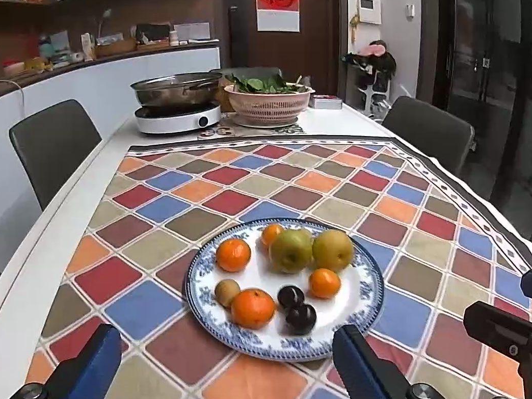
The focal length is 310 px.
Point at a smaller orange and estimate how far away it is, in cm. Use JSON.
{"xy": [234, 251], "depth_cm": 34.4}
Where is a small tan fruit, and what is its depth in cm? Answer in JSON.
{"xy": [225, 290], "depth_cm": 30.9}
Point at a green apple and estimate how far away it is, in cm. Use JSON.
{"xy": [333, 249], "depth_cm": 32.8}
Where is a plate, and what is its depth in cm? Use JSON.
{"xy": [358, 302], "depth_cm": 30.3}
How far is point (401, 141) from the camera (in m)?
0.747
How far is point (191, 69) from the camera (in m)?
1.716
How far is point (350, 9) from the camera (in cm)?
168.4
